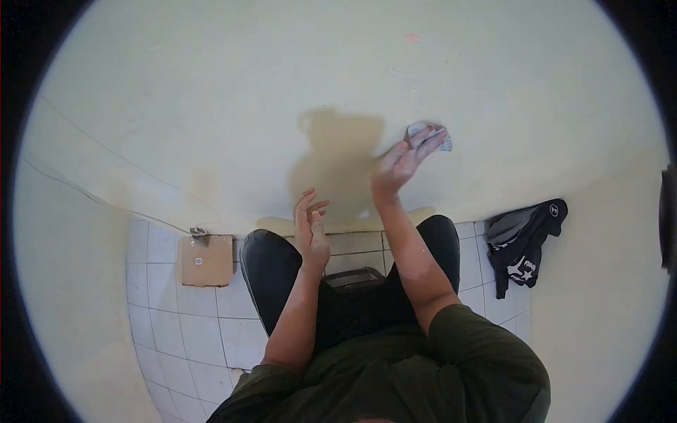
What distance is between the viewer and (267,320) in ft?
1.507

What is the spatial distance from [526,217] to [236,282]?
1.529 meters

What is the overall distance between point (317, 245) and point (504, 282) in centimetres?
119.4

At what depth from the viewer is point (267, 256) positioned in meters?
0.537

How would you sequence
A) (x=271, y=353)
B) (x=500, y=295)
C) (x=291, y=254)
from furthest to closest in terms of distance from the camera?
1. (x=500, y=295)
2. (x=291, y=254)
3. (x=271, y=353)

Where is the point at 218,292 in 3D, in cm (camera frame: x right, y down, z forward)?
(-63.7, 37.5, 92.2)

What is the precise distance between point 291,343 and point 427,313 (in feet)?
0.898

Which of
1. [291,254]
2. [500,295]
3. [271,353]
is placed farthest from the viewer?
[500,295]

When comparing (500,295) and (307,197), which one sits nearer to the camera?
(307,197)

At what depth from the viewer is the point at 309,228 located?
40.5 cm

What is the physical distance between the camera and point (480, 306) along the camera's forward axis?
101.3 centimetres

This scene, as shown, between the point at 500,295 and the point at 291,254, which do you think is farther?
the point at 500,295

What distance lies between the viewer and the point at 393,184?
1.244 ft

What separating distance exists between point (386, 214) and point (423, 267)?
12.5 cm

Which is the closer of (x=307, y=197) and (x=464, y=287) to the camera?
(x=307, y=197)

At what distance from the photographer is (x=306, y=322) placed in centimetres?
38.5

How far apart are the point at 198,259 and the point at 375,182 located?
0.960m

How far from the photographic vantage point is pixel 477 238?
1.076 meters

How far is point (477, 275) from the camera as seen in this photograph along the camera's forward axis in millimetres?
1055

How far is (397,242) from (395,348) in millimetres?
195

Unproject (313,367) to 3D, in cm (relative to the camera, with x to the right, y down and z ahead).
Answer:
(-5.8, 27.9, 33.4)

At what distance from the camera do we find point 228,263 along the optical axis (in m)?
0.907

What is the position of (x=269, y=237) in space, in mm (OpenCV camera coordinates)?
(-207, 52, 577)
